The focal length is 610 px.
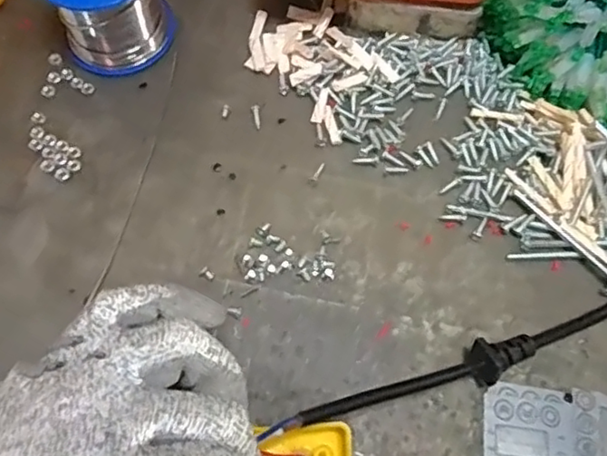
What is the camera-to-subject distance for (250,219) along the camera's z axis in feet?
1.038

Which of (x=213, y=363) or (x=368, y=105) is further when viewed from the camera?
(x=368, y=105)

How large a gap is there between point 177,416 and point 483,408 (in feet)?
0.527

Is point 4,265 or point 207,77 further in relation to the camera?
point 207,77

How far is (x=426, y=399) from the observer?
0.962ft

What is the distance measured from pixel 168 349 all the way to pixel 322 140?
0.166 metres

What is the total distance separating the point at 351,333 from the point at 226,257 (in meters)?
0.072

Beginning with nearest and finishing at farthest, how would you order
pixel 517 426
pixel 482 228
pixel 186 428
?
pixel 186 428
pixel 517 426
pixel 482 228

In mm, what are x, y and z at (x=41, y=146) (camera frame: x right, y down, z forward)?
(-141, -44, 320)

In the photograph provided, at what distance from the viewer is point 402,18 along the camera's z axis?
34.1 cm

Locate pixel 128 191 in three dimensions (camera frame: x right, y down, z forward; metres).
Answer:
(-0.092, -0.019, 0.318)

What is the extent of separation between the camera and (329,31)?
349 mm

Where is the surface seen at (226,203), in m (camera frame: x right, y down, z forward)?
(-0.041, -0.013, 0.320)

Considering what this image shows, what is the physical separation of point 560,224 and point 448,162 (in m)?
0.064

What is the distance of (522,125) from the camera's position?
0.337 m

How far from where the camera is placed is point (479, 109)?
33.8cm

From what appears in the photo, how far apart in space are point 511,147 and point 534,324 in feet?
0.309

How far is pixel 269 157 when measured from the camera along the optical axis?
32.8 centimetres

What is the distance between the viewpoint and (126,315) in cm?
21.6

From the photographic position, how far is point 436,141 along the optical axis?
334mm

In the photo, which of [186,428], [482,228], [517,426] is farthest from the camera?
[482,228]

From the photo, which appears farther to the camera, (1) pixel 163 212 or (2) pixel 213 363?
(1) pixel 163 212

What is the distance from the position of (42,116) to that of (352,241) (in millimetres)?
183
